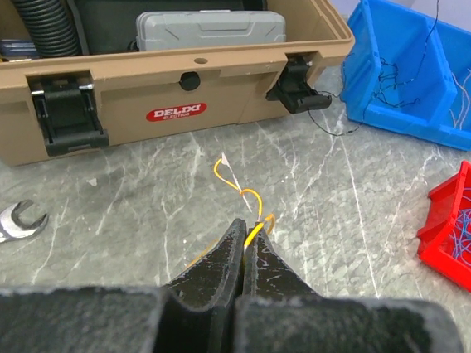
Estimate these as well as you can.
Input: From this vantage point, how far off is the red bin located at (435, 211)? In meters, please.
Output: Seen from the camera, the red bin located at (435, 211) lies at a depth of 0.553m.
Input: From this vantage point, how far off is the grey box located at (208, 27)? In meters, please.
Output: Seen from the camera, the grey box located at (208, 27) lies at a depth of 0.445m.
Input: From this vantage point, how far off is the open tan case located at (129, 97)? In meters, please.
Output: Seen from the camera, the open tan case located at (129, 97) lies at a depth of 0.400m.
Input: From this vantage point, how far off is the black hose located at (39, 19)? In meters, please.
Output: Seen from the camera, the black hose located at (39, 19) lies at a depth of 0.409m.
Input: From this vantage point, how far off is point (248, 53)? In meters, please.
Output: Seen from the camera, point (248, 53) lies at a depth of 0.393m.
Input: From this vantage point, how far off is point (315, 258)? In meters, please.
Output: Seen from the camera, point (315, 258) lies at a depth of 0.488m.
